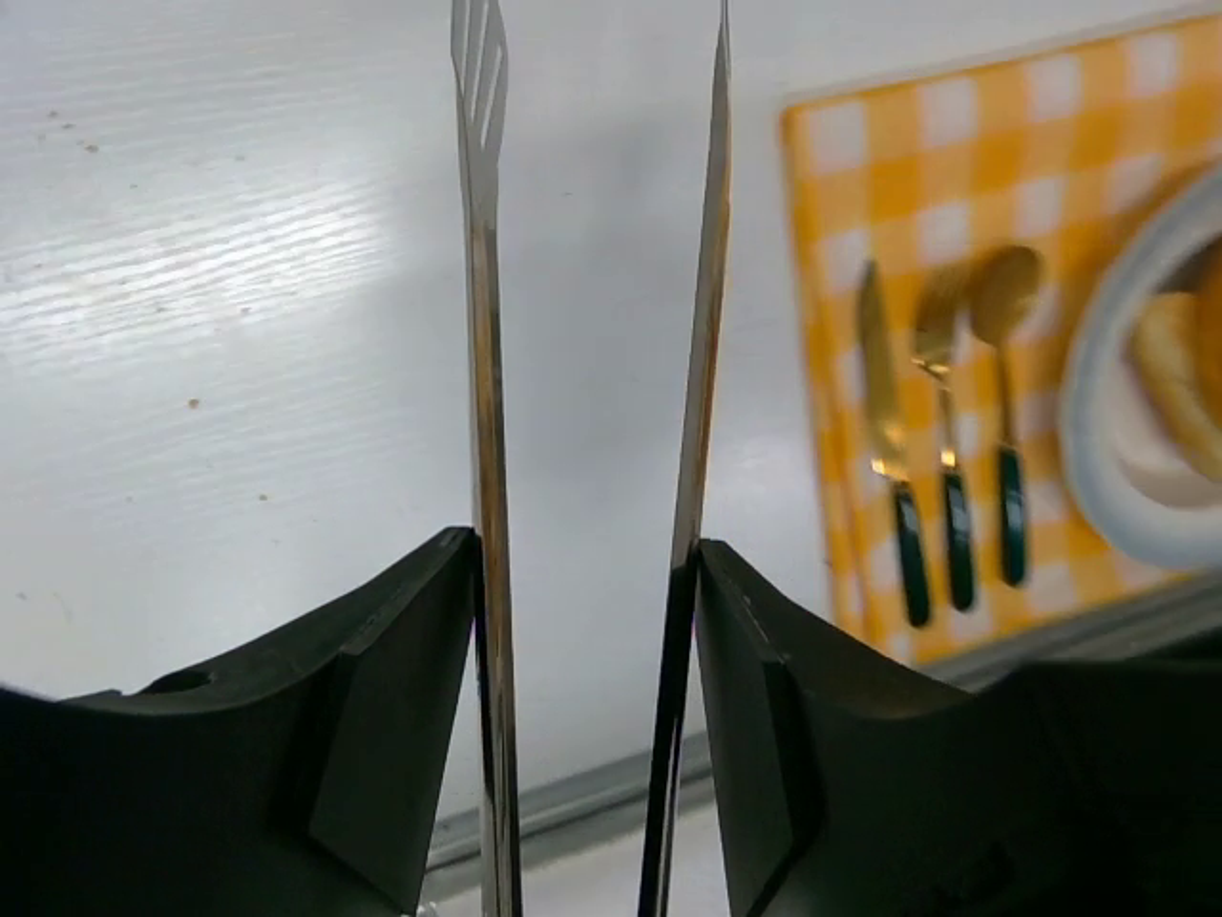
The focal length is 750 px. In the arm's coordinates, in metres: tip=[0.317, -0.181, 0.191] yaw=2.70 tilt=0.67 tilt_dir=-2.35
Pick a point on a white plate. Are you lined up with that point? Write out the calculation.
White plate: pixel (1156, 511)
Spot straight below the gripper: (492, 399)
Offset right in the image: about 0.336 m
Offset up in the image: about -0.067 m
Image right, in the arm's axes = (cos(yaw), sin(yaw)) = (cos(2.70), sin(2.70)) = (-0.904, 0.427)
Image up, in the arm's axes = (-sin(yaw), cos(yaw)) = (-0.427, -0.904)
Move = offset right * image right + offset up * image up = 0.336 * (-0.904, 0.427) + (-0.067) * (-0.427, -0.904) = (-0.275, 0.204) m
Goal = tip + move = (0.317, -0.181) + (-0.275, 0.204) = (0.042, 0.023) m
Distance to move = sqrt((-0.275)^2 + 0.204^2) = 0.342 m
Lined up (within 0.02 m)? 0.342 >= 0.02, so no
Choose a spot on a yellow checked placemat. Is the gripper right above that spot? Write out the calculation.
Yellow checked placemat: pixel (1051, 153)
Spot straight below the gripper: (492, 399)
Offset right in the image: about 0.251 m
Offset up in the image: about 0.104 m
Image right, in the arm's axes = (cos(yaw), sin(yaw)) = (cos(2.70), sin(2.70)) = (-0.904, 0.427)
Image up, in the arm's axes = (-sin(yaw), cos(yaw)) = (-0.427, -0.904)
Move = offset right * image right + offset up * image up = 0.251 * (-0.904, 0.427) + 0.104 * (-0.427, -0.904) = (-0.271, 0.013) m
Goal = tip + move = (0.317, -0.181) + (-0.271, 0.013) = (0.046, -0.168) m
Distance to move = sqrt((-0.271)^2 + 0.013^2) = 0.271 m
Lined up (within 0.02 m)? 0.271 >= 0.02, so no
